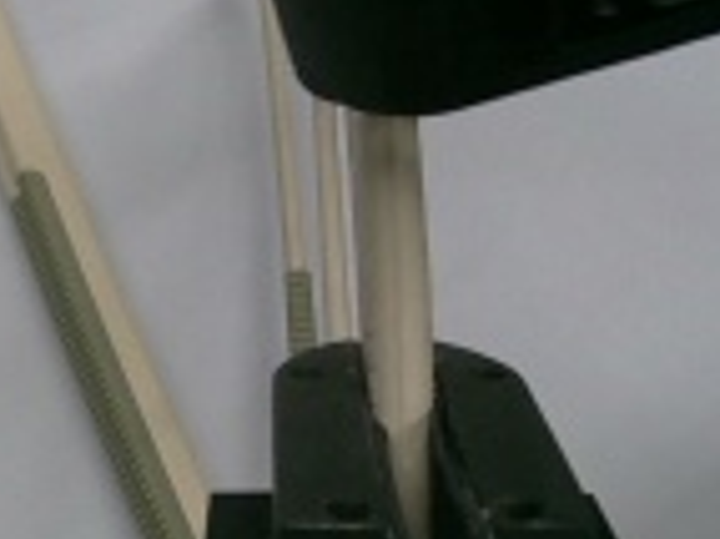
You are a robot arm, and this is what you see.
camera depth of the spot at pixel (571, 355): 12 in
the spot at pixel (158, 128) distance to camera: 12 in
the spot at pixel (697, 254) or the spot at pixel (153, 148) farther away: The spot at pixel (697, 254)
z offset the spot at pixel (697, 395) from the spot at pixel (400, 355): 9 in
